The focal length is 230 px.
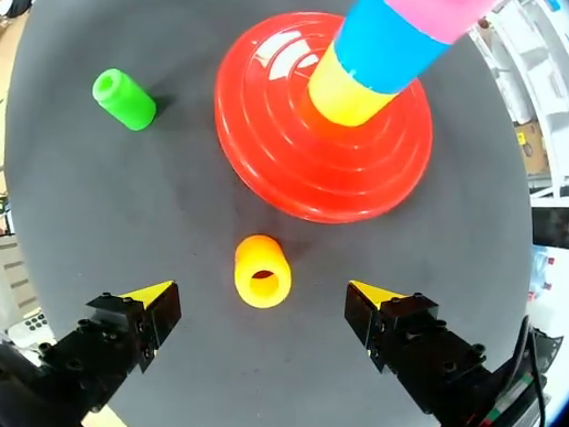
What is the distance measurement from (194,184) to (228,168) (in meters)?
0.026

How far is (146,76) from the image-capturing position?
139mm

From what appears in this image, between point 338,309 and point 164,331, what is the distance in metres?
0.124

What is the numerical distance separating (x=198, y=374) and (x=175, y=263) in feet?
0.334

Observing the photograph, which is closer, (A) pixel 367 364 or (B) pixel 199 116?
(B) pixel 199 116

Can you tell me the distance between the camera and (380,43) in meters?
0.064

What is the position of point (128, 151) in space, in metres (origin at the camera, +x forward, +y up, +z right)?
(0.140, 0.046, -0.116)

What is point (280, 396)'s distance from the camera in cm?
16.0

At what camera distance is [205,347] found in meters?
0.152

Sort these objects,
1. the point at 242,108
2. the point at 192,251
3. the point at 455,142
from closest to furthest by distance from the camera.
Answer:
the point at 242,108 → the point at 192,251 → the point at 455,142

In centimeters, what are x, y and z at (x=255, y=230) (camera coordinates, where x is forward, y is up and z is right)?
(15.4, -1.1, -1.9)

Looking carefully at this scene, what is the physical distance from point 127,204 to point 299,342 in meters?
0.167

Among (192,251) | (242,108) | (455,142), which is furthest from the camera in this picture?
(455,142)

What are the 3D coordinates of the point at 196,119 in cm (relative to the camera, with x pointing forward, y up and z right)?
(14.6, 6.6, -6.1)

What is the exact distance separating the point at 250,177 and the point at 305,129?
1.71 inches

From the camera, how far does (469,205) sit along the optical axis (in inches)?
6.99

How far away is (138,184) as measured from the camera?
5.62 inches

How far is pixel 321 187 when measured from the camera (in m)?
0.134

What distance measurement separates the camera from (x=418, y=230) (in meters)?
0.170

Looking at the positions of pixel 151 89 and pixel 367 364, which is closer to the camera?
pixel 151 89

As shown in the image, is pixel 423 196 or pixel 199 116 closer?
pixel 199 116

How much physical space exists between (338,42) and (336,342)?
19.9 centimetres

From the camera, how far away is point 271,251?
121 millimetres
